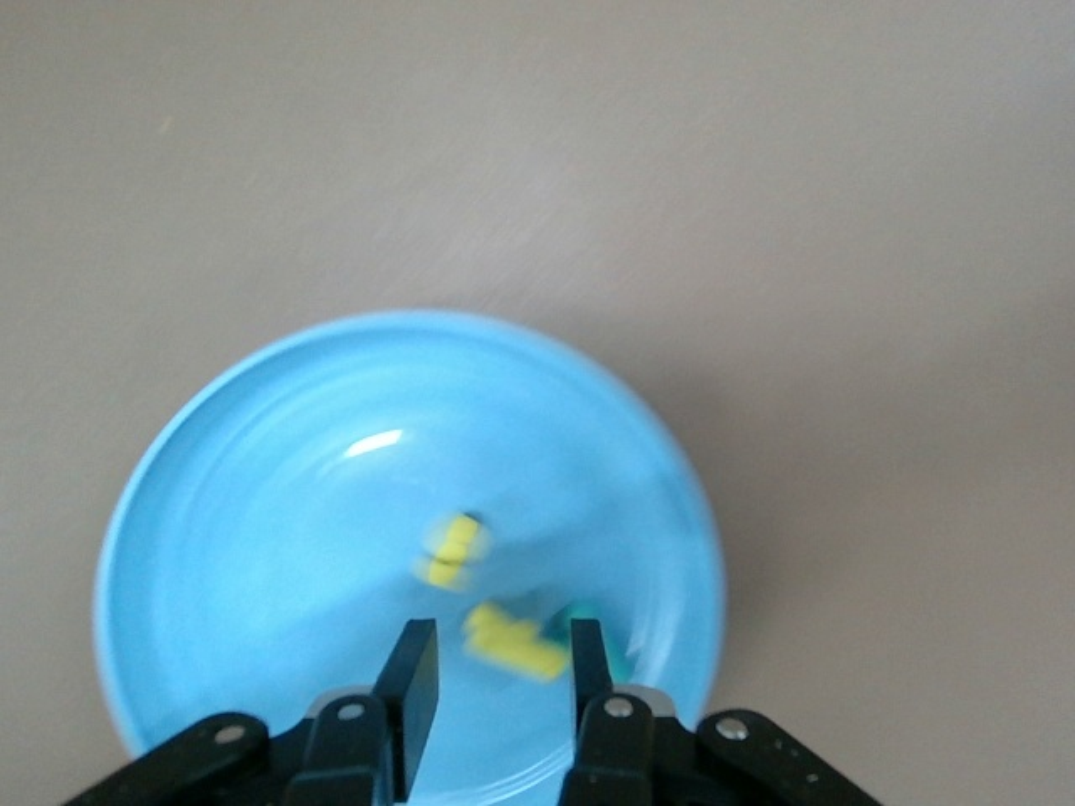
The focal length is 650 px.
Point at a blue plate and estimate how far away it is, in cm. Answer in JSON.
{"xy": [277, 516], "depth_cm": 21.9}
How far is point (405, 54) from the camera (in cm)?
21.4
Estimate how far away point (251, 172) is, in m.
0.214
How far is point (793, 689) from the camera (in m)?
0.248
